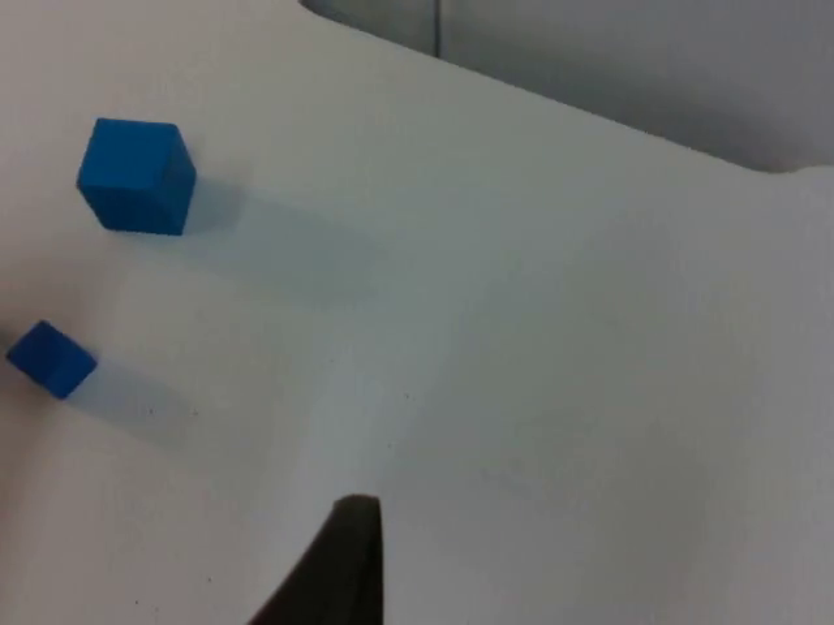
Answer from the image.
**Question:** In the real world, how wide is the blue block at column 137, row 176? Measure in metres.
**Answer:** 0.072

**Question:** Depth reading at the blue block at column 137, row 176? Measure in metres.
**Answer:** 0.466

